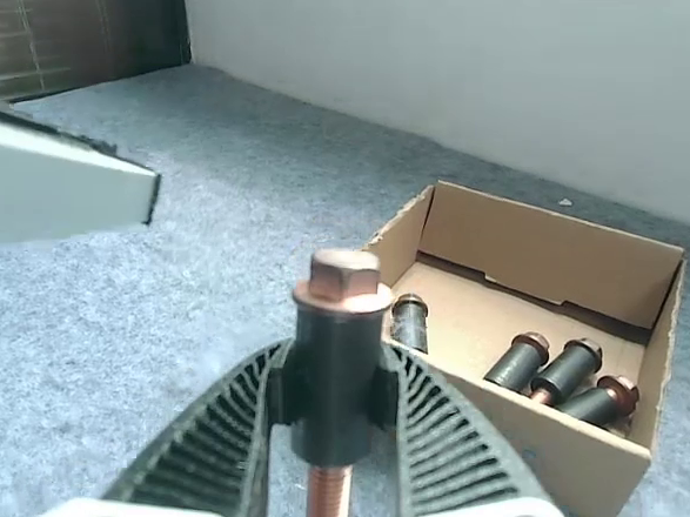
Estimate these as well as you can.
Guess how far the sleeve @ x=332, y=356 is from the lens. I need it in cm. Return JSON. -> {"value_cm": 10.7}
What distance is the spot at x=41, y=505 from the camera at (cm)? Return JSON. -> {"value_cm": 22.1}
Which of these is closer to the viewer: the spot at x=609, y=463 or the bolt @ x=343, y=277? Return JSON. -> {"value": "bolt @ x=343, y=277"}
